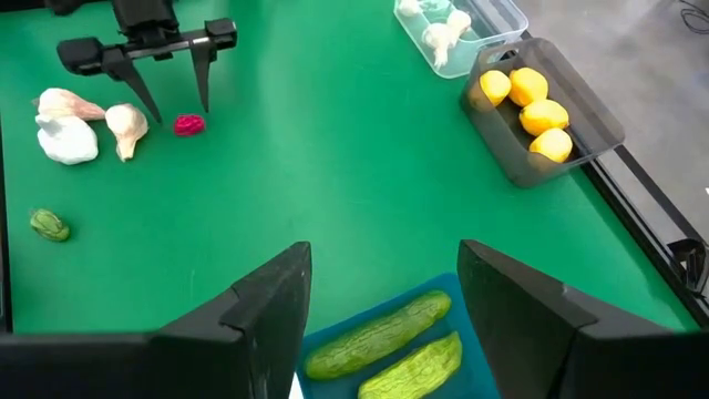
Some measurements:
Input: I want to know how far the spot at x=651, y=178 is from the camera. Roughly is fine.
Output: 177 cm.
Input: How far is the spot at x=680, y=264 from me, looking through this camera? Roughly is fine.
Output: 48 cm.
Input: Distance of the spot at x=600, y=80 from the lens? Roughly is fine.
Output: 207 cm.
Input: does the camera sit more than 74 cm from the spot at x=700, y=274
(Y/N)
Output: N.
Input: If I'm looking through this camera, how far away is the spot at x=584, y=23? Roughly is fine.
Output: 230 cm.
